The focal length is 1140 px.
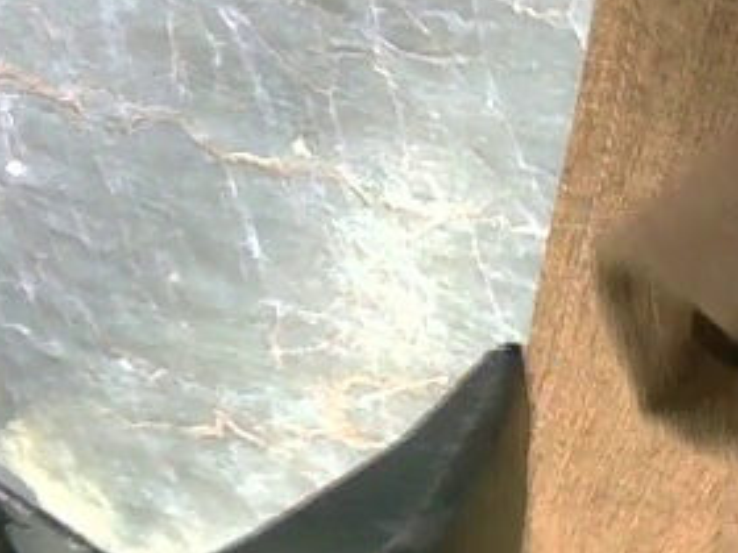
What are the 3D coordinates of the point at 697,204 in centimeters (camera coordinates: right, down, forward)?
(5.0, -1.1, 16.9)

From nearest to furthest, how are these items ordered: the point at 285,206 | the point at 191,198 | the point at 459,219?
the point at 459,219
the point at 285,206
the point at 191,198

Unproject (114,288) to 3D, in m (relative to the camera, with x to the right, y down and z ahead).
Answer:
(-0.061, 0.003, 0.312)

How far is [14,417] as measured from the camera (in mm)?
401

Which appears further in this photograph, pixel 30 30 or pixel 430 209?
pixel 30 30

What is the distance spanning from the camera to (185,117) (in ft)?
0.830

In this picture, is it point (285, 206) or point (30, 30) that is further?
point (30, 30)

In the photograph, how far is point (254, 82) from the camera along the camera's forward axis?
9.17 inches

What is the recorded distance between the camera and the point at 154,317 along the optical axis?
30.9 centimetres

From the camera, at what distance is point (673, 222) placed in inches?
6.83

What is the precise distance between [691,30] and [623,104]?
0.060 ft

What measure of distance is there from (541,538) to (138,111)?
12.6cm

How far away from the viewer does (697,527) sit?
0.215 m

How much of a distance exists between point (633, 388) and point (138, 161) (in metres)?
0.128

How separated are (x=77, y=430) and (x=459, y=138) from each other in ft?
0.694

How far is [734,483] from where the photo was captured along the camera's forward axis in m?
0.202

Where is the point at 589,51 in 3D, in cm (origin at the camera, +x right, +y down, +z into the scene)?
(3.3, -3.4, 17.0)

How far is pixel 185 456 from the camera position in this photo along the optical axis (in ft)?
1.120

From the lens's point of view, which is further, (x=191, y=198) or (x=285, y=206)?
(x=191, y=198)

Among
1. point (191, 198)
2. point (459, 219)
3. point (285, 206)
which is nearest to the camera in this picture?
point (459, 219)

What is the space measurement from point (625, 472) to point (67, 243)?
0.535 feet

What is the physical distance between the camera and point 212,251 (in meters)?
0.274

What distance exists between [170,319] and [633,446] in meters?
0.134
